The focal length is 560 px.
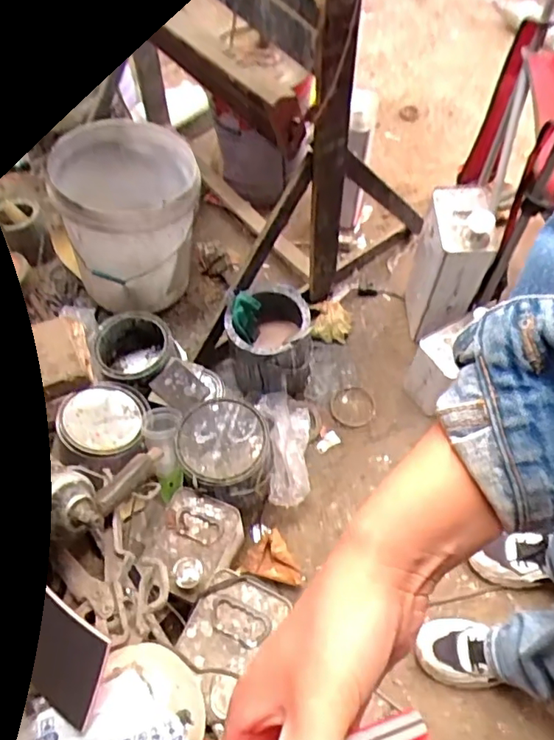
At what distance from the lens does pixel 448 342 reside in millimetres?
1112

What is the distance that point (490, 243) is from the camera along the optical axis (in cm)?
104.7

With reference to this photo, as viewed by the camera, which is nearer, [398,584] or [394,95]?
[398,584]

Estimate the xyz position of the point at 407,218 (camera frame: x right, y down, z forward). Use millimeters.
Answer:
(325, -378, 1411)

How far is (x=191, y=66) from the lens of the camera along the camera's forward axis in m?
1.17

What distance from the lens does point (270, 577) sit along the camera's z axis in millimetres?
1024

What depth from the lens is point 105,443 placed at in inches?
39.21

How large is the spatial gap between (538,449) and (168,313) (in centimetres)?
119.2

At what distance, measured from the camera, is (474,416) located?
0.26 m

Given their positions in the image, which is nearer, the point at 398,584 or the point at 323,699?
the point at 323,699

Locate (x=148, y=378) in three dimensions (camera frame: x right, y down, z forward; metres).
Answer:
(-0.254, 0.018, 1.112)

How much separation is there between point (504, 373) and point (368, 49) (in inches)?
104.81

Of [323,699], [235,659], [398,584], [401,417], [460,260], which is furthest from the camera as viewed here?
[401,417]

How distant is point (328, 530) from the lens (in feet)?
3.61

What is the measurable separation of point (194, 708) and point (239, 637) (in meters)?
0.25

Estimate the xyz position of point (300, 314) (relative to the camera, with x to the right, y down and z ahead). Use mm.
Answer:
(50, -115, 1171)

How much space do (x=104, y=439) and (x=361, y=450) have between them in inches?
20.65

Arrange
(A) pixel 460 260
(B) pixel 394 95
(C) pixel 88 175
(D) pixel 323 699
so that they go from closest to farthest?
(D) pixel 323 699, (A) pixel 460 260, (C) pixel 88 175, (B) pixel 394 95

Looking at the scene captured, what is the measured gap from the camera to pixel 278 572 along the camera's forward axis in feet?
3.39

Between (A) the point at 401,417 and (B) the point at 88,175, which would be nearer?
(A) the point at 401,417

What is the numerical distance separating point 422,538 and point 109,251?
1036 millimetres

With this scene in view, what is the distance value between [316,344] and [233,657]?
0.72m

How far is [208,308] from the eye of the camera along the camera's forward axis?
1369 millimetres
